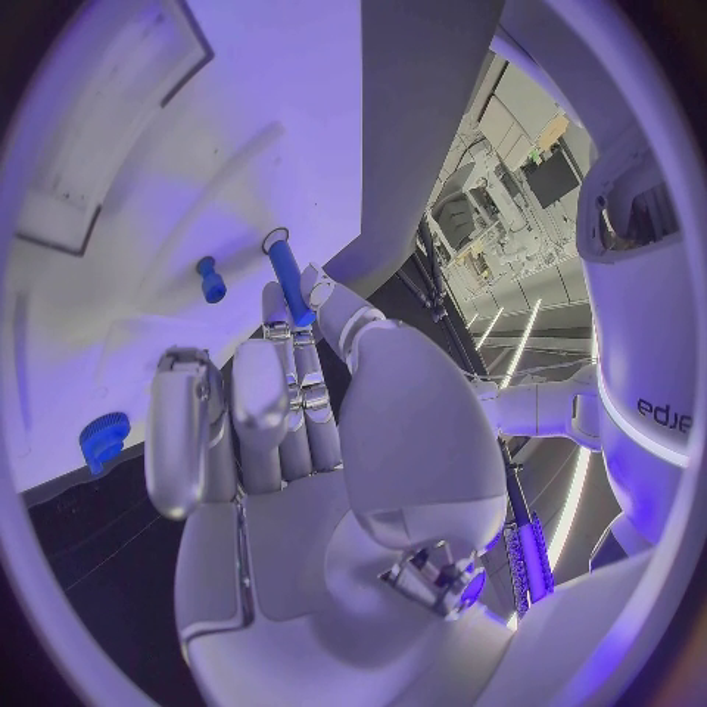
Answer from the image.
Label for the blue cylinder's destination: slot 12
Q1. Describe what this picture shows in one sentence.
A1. A pale robotic hand holds a blue cylinder between its thumb and fingers over a white surface, where a smaller blue peg-like part and a blue toothed part also lie, with a cluttered workspace in the background.

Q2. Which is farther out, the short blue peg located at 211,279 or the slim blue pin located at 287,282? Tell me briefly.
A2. the slim blue pin

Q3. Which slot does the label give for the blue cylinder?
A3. The label says the blue cylinder goes in slot 12.

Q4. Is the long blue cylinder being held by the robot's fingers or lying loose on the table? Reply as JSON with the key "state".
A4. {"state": "held"}

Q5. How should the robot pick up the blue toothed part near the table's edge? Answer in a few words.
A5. Pinch it gently by its sides.

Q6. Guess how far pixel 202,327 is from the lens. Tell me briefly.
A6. Roughly 14.2 cm.

